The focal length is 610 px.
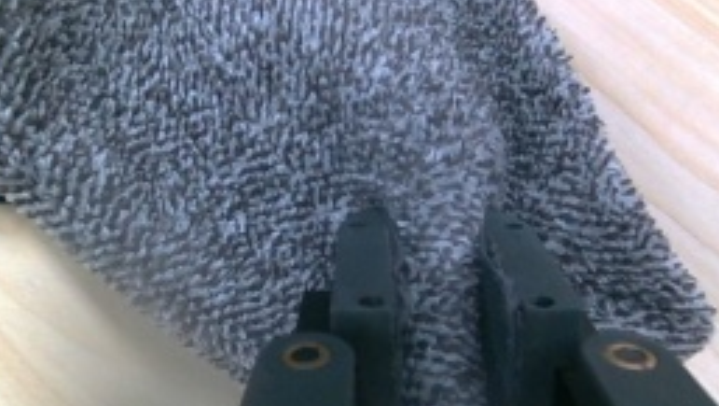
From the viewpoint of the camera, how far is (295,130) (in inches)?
4.04

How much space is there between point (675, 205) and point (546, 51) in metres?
0.062

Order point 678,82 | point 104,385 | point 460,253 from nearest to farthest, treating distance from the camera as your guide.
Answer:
point 460,253
point 104,385
point 678,82

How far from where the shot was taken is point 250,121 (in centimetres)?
10.3

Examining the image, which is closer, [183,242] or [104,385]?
[183,242]

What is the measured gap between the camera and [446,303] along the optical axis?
88mm

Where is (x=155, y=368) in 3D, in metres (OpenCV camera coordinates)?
(-0.046, 0.037, 0.138)

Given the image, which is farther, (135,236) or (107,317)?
(107,317)

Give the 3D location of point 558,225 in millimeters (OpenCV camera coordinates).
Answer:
(34, 4, 103)

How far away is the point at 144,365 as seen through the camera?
13.8 centimetres

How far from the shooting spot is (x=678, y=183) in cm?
14.8

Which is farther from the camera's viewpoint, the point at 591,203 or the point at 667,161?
the point at 667,161

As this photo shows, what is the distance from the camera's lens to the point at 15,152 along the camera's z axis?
0.313ft

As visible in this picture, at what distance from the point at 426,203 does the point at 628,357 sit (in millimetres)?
39

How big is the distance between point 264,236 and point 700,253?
107mm

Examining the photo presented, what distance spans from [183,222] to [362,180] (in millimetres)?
29

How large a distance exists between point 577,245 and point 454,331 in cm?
2.9

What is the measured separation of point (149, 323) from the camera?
141 mm

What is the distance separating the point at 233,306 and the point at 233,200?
0.056 feet

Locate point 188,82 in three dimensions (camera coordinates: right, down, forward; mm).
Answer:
(-29, -21, 106)

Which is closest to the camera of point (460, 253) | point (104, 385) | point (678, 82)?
point (460, 253)

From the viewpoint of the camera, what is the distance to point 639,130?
0.504 feet

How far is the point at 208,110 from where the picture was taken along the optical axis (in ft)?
0.341
